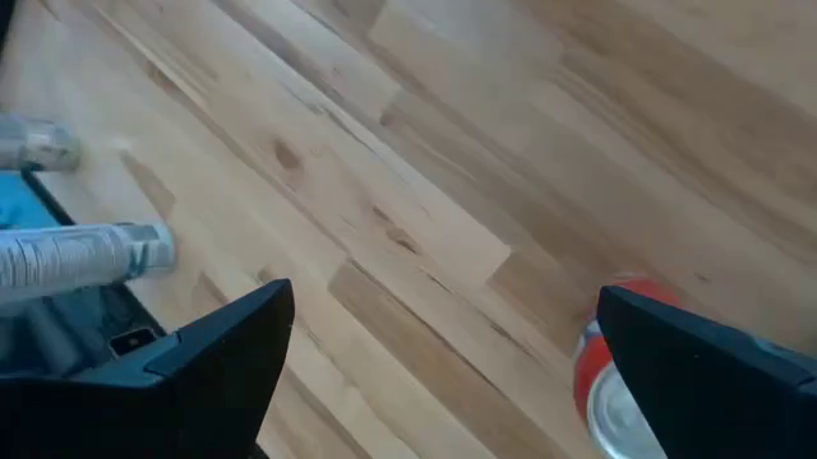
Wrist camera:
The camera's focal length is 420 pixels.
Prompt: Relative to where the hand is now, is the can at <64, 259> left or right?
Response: left

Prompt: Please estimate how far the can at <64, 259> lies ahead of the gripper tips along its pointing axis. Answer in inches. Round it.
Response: about 8 in

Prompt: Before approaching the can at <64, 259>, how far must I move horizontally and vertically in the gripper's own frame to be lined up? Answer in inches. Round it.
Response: 12 in left and 3 in down

